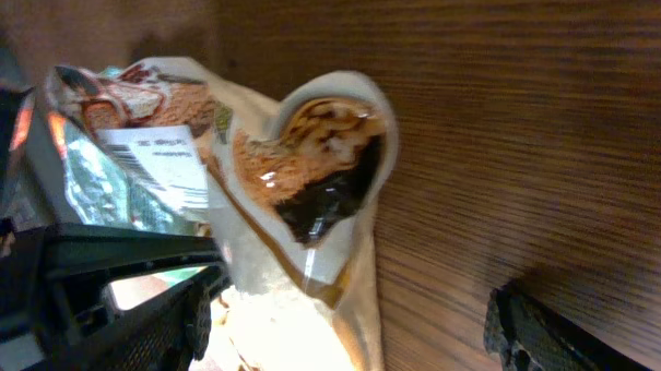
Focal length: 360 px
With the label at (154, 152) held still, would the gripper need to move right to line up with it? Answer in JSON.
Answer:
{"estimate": false}
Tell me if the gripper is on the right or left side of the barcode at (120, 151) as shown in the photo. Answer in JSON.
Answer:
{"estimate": "right"}
